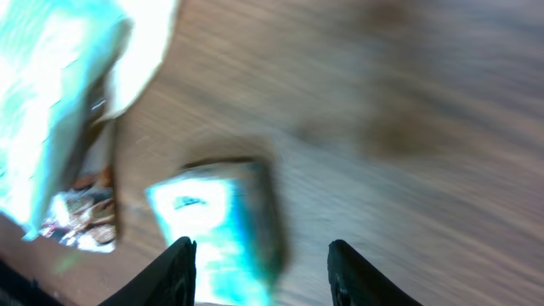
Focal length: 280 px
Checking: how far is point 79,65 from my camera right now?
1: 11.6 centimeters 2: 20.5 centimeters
1
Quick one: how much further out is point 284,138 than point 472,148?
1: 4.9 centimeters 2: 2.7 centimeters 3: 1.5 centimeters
2
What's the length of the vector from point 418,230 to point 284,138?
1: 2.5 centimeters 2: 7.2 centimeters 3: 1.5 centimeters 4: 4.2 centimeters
2
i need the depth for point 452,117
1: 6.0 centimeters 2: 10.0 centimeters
2
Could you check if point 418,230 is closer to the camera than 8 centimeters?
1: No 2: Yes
1
